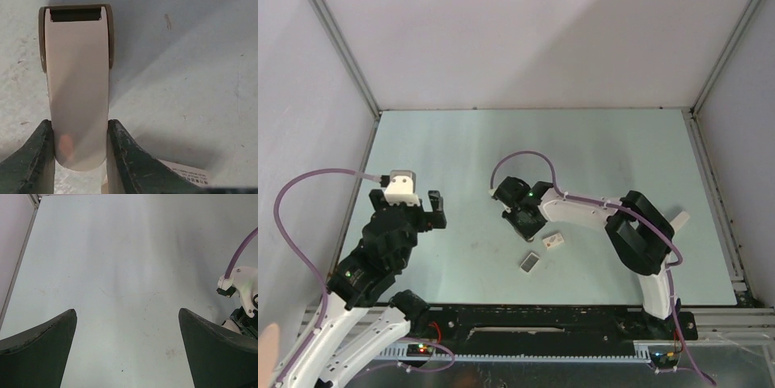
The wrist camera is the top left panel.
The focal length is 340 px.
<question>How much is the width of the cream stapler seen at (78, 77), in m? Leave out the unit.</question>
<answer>0.022</answer>
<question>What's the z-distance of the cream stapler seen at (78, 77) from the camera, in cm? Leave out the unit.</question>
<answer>12.5</answer>
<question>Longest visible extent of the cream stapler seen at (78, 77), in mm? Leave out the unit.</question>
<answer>67</answer>
